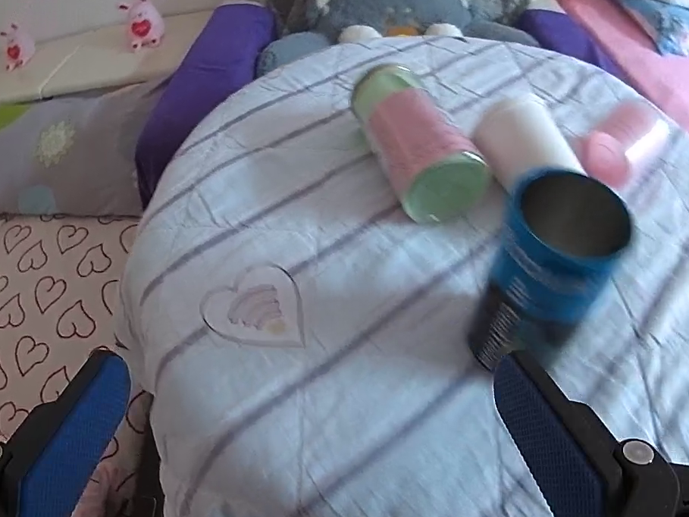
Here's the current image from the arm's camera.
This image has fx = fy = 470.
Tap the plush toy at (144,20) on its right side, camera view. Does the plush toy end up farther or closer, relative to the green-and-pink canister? Farther
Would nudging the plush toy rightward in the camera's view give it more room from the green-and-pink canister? No
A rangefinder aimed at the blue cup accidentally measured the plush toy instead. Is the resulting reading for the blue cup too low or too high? Too high
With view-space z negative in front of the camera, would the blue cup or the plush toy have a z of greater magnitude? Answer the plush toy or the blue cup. The plush toy
